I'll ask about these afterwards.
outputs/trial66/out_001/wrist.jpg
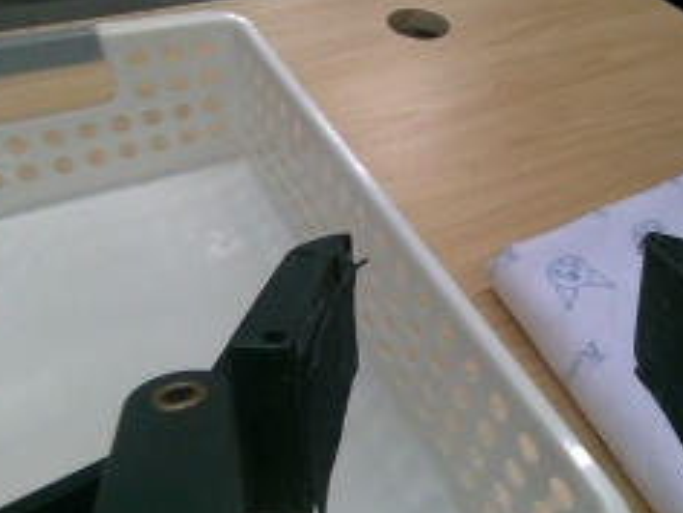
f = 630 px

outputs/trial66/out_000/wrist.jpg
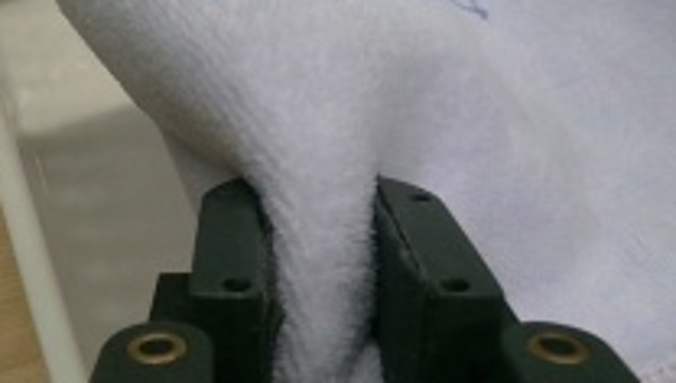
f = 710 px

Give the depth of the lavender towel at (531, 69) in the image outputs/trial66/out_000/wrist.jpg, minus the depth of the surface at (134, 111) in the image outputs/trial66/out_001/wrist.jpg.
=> -6.3in
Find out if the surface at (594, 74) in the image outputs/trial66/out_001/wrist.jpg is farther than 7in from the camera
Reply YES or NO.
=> YES
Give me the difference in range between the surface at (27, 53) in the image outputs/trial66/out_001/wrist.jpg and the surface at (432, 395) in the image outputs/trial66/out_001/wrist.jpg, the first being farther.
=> approx. 2.6in
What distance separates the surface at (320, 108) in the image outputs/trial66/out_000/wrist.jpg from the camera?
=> approx. 3.8in
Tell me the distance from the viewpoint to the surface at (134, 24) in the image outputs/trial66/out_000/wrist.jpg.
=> approx. 3.8in
